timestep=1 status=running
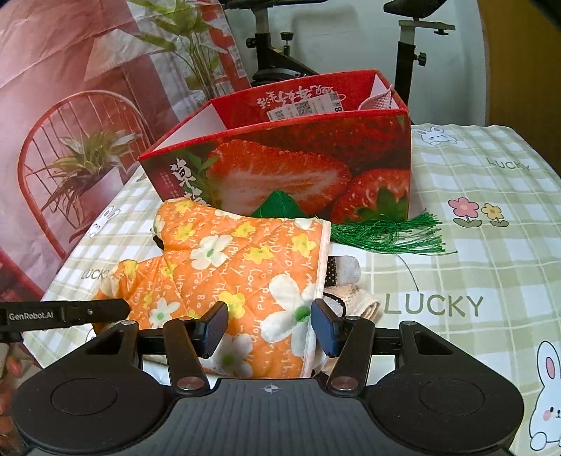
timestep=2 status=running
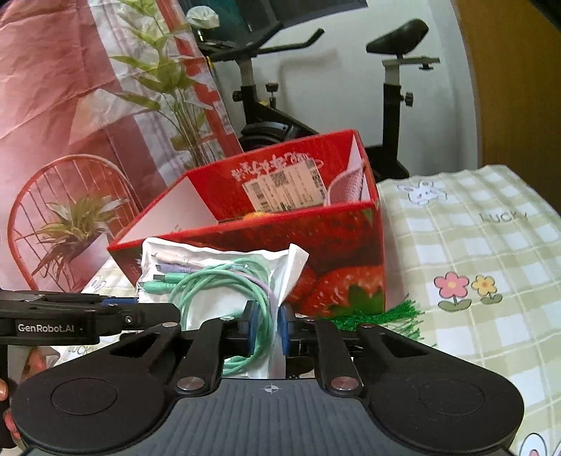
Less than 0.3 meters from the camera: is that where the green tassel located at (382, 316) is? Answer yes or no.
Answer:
Yes
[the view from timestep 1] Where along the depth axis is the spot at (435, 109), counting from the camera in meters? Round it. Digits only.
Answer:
0.91
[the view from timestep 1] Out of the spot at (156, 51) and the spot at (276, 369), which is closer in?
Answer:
spot at (276, 369)
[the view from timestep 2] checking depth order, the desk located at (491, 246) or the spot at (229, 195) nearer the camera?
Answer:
desk located at (491, 246)
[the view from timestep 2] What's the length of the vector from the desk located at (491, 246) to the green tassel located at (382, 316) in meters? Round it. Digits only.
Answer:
0.18
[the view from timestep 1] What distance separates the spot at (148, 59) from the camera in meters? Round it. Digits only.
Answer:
0.58
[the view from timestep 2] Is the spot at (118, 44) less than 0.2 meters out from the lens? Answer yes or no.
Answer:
No
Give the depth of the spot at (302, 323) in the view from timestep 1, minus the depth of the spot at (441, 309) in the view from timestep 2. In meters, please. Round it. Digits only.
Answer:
-0.07
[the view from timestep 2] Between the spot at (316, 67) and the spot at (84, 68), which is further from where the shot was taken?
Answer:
spot at (316, 67)
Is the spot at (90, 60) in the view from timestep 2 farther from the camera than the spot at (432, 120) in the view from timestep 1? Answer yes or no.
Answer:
No
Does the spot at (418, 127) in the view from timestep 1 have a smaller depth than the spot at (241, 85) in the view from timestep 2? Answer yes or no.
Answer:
Yes
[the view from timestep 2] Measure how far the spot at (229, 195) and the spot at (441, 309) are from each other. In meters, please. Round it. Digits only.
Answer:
0.38
